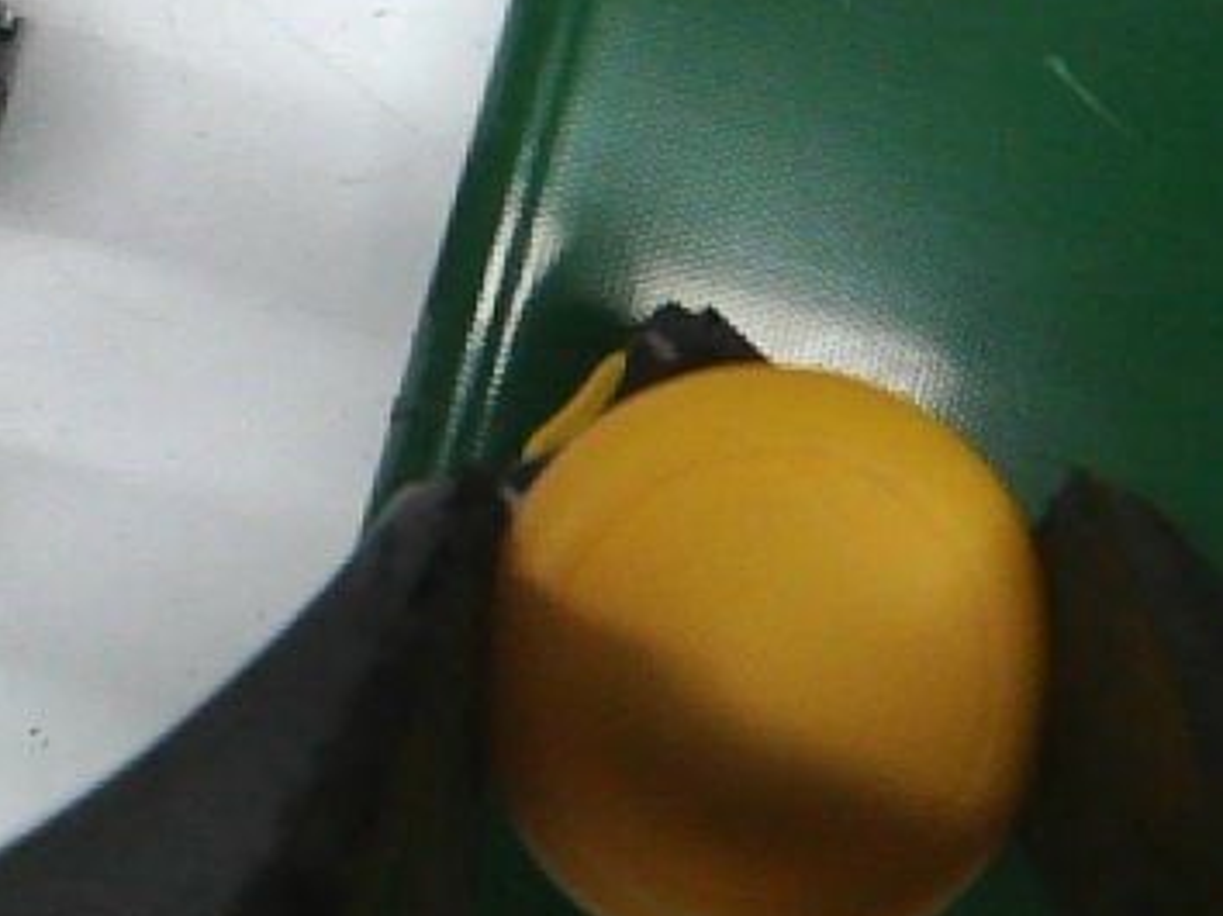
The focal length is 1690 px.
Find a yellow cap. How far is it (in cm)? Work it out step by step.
Position in the image: (772, 675)
Edge pixels: (500, 637), (1039, 700)
Size in the image = √((1039 - 500)² + (700 - 637)²) = 543 px
True size ≈ 3.7 cm
Distance = focal length · true size / size in the image = 1690 · 3.7 / 543 = 11.5 cm
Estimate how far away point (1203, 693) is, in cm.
9.2
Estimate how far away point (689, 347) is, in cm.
15.3
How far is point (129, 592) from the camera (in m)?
0.245
